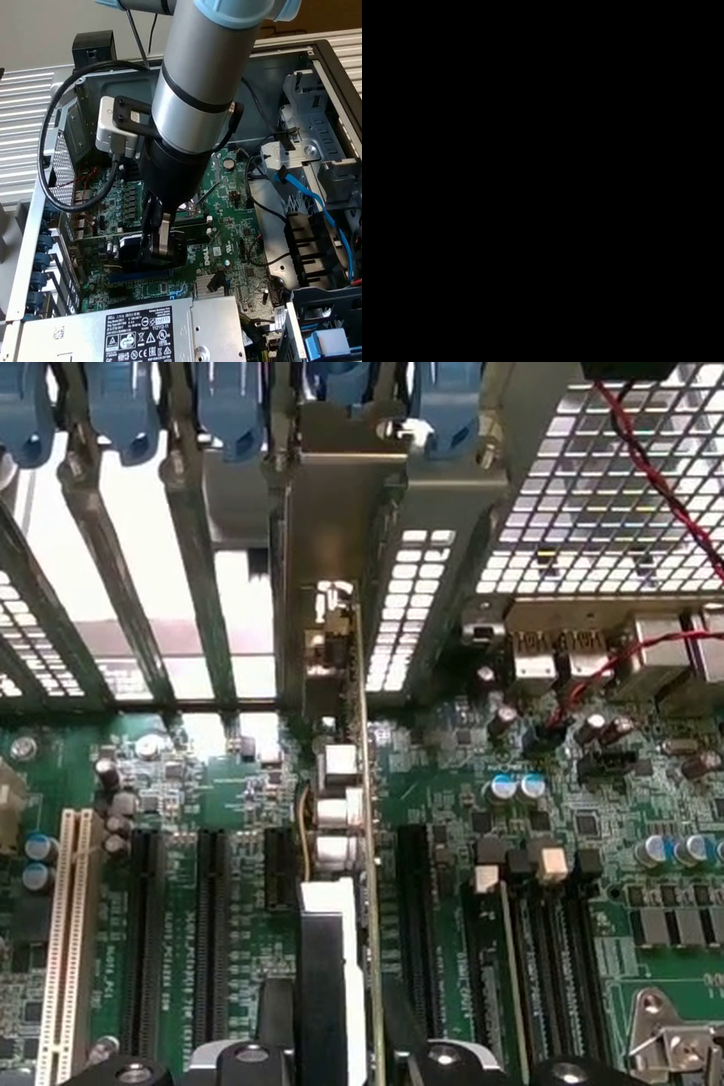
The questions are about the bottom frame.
1. The motherboard at pixel x=708, y=838 vs the spot at pixel x=105, y=463: is the first one farther from the camera?
yep
2. 4 cm: is the spot at pixel x=557, y=1081 farther than that from the camera?
yep
3. distance from camera to the spot at pixel x=218, y=751? [centimetres]
Looks like 22.7 cm.
4. What depth does the camera see the spot at pixel x=13, y=913 at? [centimetres]
19.9 cm, roughly.
5. Measure the straight-line distance from the motherboard at pixel x=708, y=838 to the spot at pixel x=557, y=1081. [centimetres]
Around 16.0 cm.
6. What's the distance from my viewpoint to the spot at pixel x=235, y=919? [centimetres]
20.7 cm, roughly.
7. What is the depth value of the spot at pixel x=275, y=692? [centimetres]
The depth is 22.6 cm.
8. What is the depth value of the spot at pixel x=11, y=886? [centimetres]
I'd say 20.2 cm.
